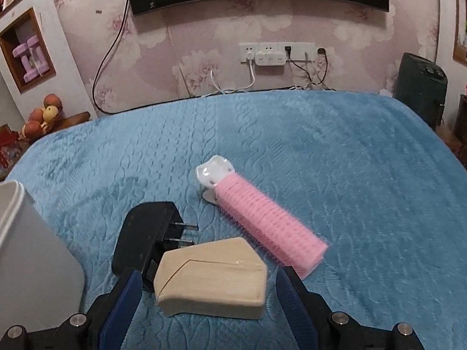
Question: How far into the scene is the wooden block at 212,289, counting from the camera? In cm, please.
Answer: Approximately 11.5cm.

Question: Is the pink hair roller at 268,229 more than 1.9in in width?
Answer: No.

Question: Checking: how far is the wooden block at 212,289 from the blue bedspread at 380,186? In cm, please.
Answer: Approximately 16.4cm.

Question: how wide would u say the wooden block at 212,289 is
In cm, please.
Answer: Approximately 4.2cm.

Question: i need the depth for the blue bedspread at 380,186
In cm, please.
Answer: Approximately 16.6cm.

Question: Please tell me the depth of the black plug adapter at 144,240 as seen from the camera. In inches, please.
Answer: Approximately 5.6in.

